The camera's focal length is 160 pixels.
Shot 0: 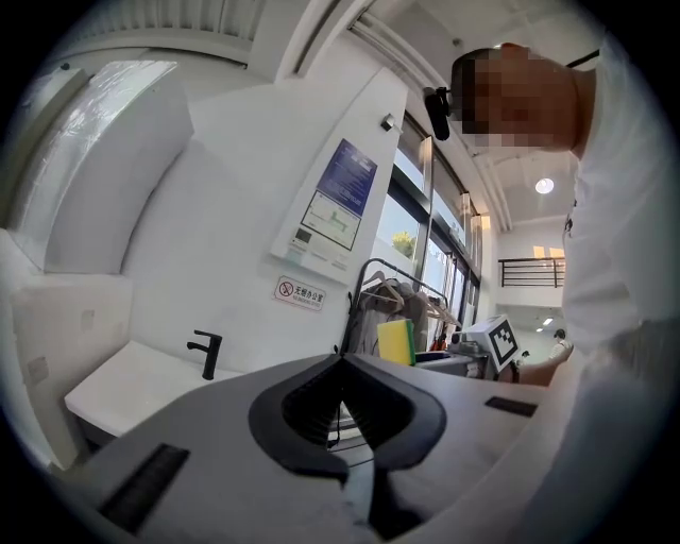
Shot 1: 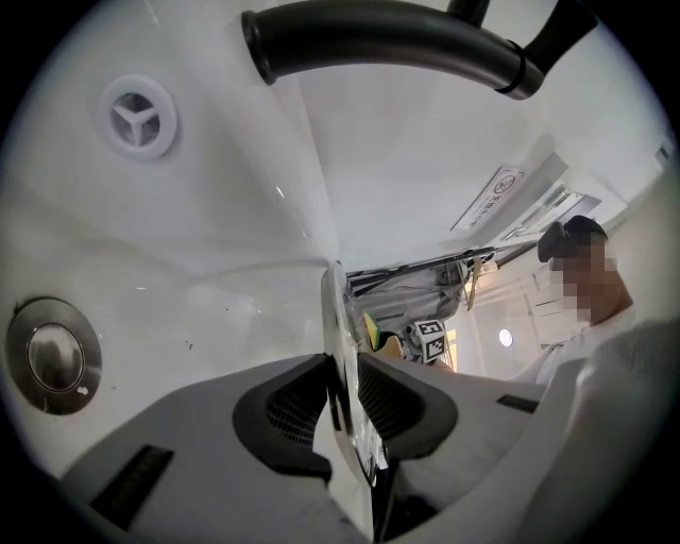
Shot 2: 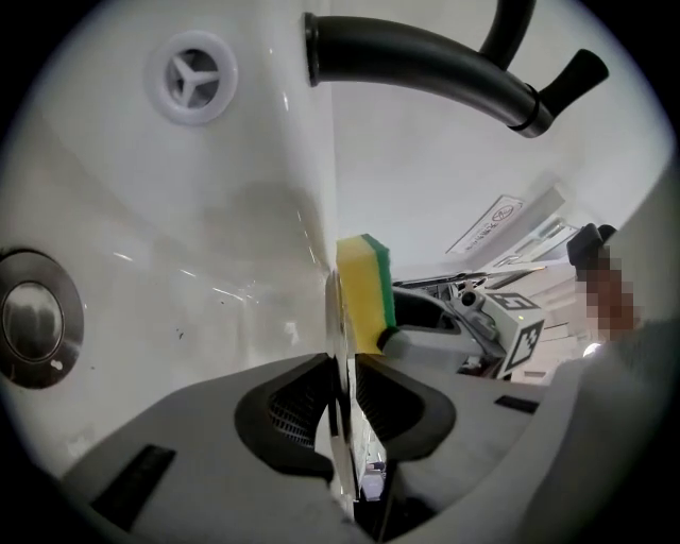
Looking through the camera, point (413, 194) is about 0.8 ft away.
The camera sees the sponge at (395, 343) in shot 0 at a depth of 0.6 ft.
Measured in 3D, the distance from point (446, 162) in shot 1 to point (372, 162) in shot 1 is 0.4 ft.
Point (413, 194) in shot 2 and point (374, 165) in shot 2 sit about 0.3 ft from each other.
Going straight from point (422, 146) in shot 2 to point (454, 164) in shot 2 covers 0.2 ft.
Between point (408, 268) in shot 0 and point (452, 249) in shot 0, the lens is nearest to point (408, 268) in shot 0.
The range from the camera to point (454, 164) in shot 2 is 0.6 ft.
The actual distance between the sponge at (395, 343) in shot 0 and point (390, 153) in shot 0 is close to 4.8 ft.
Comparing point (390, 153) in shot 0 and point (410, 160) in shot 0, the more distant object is point (410, 160) in shot 0.
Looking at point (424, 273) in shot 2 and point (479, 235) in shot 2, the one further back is point (424, 273) in shot 2.
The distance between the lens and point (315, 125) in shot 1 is 0.4 ft.
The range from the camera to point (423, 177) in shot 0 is 7.0 ft.
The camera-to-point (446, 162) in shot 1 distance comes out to 0.7 ft.
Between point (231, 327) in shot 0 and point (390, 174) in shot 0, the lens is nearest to point (231, 327) in shot 0.
